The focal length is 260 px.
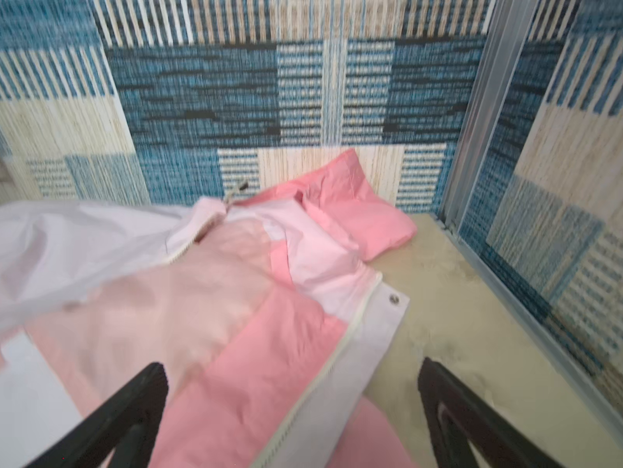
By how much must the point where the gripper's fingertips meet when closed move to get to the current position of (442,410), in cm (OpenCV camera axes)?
(4.8, 0.3, -0.8)

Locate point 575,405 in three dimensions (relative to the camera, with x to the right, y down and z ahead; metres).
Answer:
(0.217, 0.132, 0.235)

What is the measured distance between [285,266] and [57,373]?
0.661ft

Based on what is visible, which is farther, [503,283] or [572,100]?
[503,283]

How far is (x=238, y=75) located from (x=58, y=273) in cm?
34.8

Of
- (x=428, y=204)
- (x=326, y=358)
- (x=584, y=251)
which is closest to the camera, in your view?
(x=326, y=358)

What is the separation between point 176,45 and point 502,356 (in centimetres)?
53.5

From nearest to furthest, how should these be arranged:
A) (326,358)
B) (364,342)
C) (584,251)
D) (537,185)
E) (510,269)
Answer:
(326,358)
(364,342)
(584,251)
(537,185)
(510,269)

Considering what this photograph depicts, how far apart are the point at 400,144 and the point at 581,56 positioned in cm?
21.4

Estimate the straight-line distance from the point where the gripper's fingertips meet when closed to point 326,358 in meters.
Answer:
0.157

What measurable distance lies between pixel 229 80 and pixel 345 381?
1.334 feet

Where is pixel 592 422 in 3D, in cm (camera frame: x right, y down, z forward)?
(22.0, 13.9, 22.4)

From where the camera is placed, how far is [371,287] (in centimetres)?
31.4

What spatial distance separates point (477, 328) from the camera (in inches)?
11.48

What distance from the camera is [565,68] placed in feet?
1.012

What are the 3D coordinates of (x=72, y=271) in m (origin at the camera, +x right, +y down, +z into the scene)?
(-0.302, 0.044, 0.313)

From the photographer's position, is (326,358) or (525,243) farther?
(525,243)

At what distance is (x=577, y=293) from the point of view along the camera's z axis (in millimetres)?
309

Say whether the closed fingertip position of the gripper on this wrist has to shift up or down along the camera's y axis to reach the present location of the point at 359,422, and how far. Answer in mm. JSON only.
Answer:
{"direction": "down", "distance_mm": 79}

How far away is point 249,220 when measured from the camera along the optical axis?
1.039 ft

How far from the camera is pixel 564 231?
12.61 inches

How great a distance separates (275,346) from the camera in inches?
9.20

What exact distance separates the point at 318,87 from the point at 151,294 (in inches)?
13.92

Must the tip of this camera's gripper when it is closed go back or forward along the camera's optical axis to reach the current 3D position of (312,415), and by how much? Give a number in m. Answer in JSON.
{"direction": "forward", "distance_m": 0.103}

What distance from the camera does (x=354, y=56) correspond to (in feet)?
1.279

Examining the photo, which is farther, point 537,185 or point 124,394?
point 537,185

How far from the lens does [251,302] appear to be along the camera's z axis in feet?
0.804
